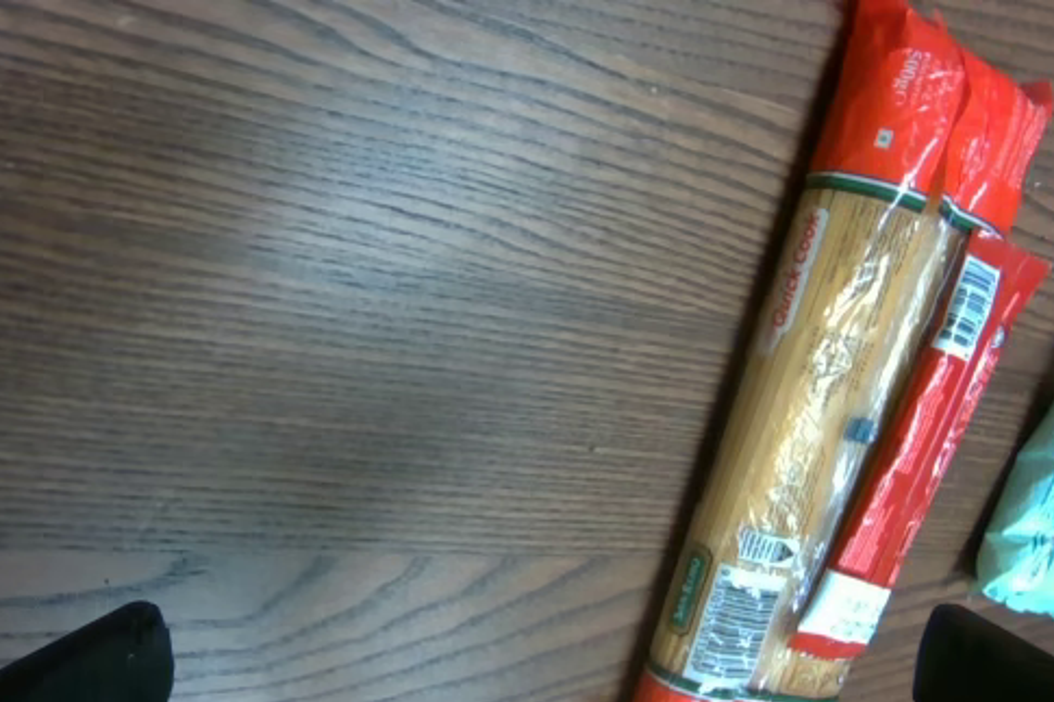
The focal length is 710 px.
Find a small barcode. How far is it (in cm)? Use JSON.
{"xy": [972, 303], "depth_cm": 23.5}
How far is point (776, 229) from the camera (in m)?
0.250
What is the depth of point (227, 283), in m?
0.190
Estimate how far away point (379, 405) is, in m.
0.212
